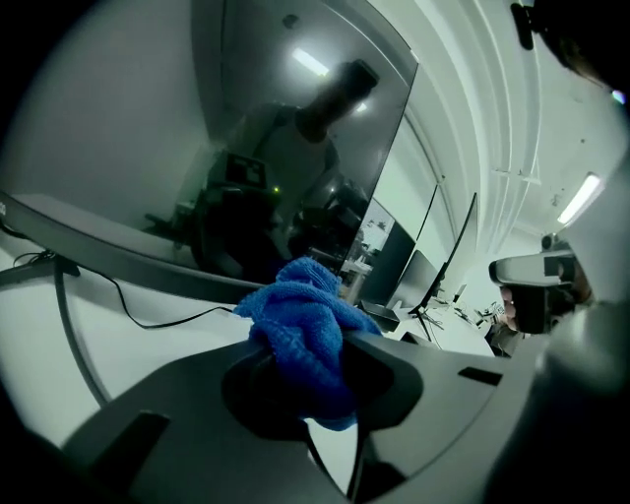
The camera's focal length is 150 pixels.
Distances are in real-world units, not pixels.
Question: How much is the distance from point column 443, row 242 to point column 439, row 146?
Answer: 51.9 inches

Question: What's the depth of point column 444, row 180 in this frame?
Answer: 37.9 inches

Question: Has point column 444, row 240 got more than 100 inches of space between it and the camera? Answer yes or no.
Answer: no

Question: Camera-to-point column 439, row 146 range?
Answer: 27.5 inches

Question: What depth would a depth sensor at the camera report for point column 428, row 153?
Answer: 30.5 inches

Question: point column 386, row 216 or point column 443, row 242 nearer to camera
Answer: point column 386, row 216

